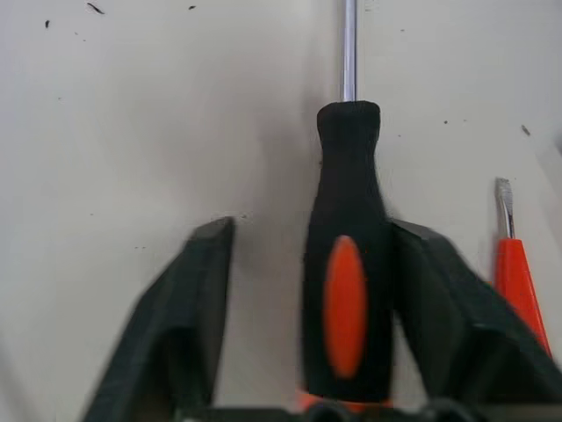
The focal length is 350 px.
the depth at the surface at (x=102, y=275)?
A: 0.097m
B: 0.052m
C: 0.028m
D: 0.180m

A

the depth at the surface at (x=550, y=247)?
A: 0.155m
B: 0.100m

B

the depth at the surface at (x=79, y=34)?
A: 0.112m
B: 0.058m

A

